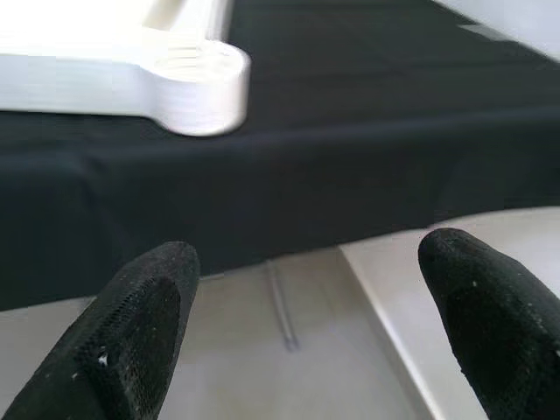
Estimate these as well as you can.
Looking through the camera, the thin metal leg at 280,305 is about 108.8 cm away.
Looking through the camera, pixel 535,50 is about 44.1 cm away.
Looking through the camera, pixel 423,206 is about 33.7 cm away.
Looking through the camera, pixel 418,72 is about 37.2 cm away.
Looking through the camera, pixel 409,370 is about 96.8 cm away.
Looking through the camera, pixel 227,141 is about 23.4 cm away.
